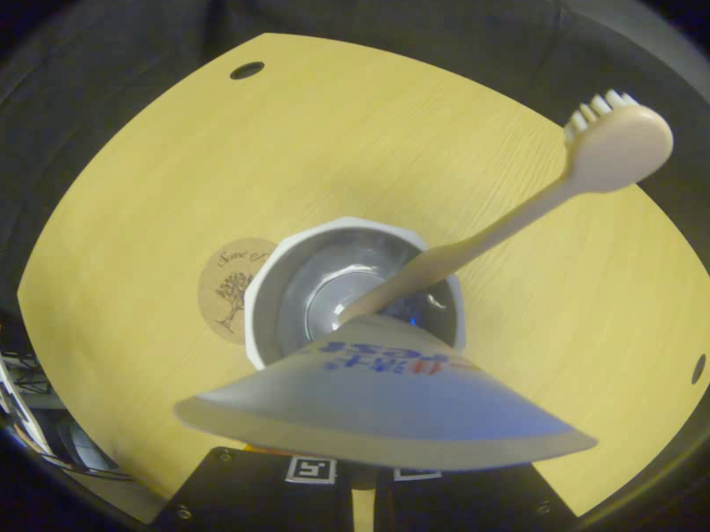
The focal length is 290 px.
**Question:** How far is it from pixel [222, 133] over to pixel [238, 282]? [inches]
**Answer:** Around 8.3 inches

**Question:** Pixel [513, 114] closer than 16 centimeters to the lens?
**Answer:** No

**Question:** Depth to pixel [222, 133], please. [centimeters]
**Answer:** Around 27.6 centimeters

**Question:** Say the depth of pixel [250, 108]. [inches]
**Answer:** Around 11.2 inches

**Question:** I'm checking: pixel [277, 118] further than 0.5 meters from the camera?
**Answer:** No

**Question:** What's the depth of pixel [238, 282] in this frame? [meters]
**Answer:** Around 0.219 meters

